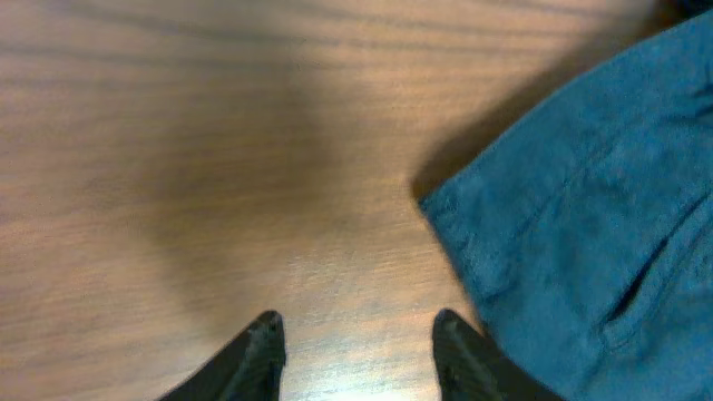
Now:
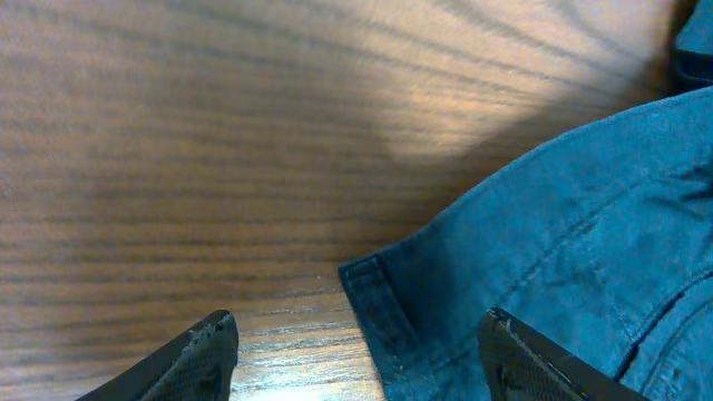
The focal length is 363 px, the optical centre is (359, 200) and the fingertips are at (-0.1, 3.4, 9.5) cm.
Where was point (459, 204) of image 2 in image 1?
[498, 146]
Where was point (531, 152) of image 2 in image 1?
[551, 96]
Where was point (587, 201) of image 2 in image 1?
[605, 128]
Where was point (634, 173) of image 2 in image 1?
[646, 99]
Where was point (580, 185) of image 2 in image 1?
[597, 117]
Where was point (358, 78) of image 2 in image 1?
[408, 67]
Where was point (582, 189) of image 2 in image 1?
[598, 120]
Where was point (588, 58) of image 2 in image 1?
[596, 10]
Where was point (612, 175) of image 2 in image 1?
[625, 104]
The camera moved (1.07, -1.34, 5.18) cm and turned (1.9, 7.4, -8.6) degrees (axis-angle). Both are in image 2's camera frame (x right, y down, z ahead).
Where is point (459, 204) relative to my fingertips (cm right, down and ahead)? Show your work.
Same point in image 1: (498, 146)
Lens distortion: small
Without the rotation = (498, 146) rotated by (-1.9, -7.4, 8.6) degrees = (452, 177)
Shift in y = 177 - 204 = -27 px
Pixels from centre = 177 - 200 = -23 px
Depth = (focal length × move down - pixels from centre × move ahead) / shift = (363 × (-1.34) - (-23) × 5.18) / (-27) = (-486.42 - (-119.14)) / (-27) = -367.28 / (-27) = 13.6 cm
Right of the camera = (x - centre x) × depth / focal length = (459 - 359) × 13.6 / 363 = 3.7 cm
Down from the camera = (y - centre y) × depth / focal length = (204 - 200) × 13.6 / 363 = 0.1 cm
From the fingertips = (right, down, depth) - fingertips = (3.7, 0.1, 13.6) - (-0.1, 3.4, 9.5) = (3.8, -3.3, 4.1) cm
Would closing now pinch that exact spot? no
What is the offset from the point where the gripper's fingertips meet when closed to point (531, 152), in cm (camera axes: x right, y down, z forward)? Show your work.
Same point in image 1: (551, 96)
Lens distortion: small
Without the rotation = (551, 96) rotated by (-1.9, -7.4, 8.6) degrees = (505, 139)
Shift in x = 505 - 531 = -26 px
Pixels from centre = 505 - 359 = 146 px
Depth = (focal length × move right - pixels from centre × move ahead) / shift = (363 × 1.07 - 146 × 5.18) / (-26) = (388.41 - 756.28) / (-26) = -367.87 / (-26) = 14.1 cm
Right of the camera = (x - centre x) × depth / focal length = (531 - 359) × 14.1 / 363 = 6.7 cm
Down from the camera = (y - centre y) × depth / focal length = (152 - 200) × 14.1 / 363 = -1.9 cm
From the fingertips = (right, down, depth) - fingertips = (6.7, -1.9, 14.1) - (-0.1, 3.4, 9.5) = (6.8, -5.3, 4.6) cm
Would closing now pinch that exact spot? no
